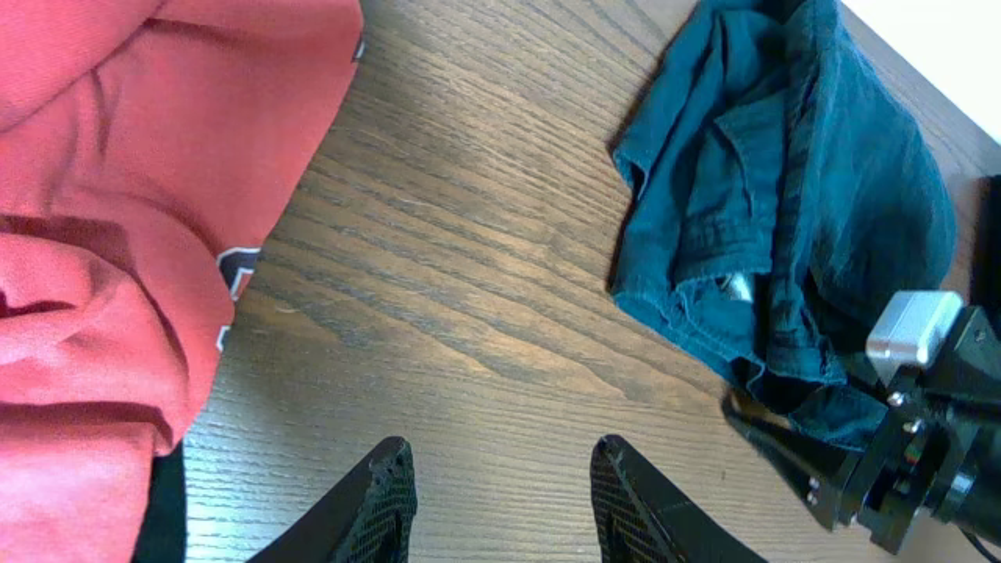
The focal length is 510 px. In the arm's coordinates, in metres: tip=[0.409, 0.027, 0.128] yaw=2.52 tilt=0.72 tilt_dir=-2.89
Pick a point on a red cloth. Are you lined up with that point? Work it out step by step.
Red cloth: at (172, 96)
Going straight down, the gripper lands at: (340, 380)
Gap right in the picture ~ -0.064 m
Gap up in the picture ~ 0.099 m
Picture right, in the arm's axes = (cos(yaw), sin(yaw)) = (cos(2.52), sin(2.52)) = (-0.813, 0.582)
Picture up, in the arm's axes = (-sin(yaw), cos(yaw)) = (-0.582, -0.813)
Move = gap right * picture right + gap up * picture up = -0.064 * (-0.813, 0.582) + 0.099 * (-0.582, -0.813) = (-0.006, -0.118) m
New position = tip + move = (0.409, 0.027) + (-0.006, -0.118) = (0.403, -0.091) m
Length of the move = sqrt((-0.006)**2 + (-0.118)**2) = 0.118 m
Lined up (within 0.02 m)? 0.118 >= 0.02, so no
